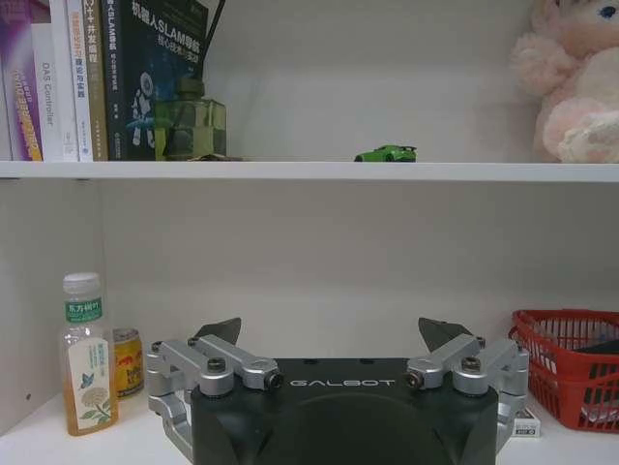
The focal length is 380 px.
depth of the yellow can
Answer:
0.570 metres
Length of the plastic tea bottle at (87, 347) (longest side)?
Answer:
0.207 metres
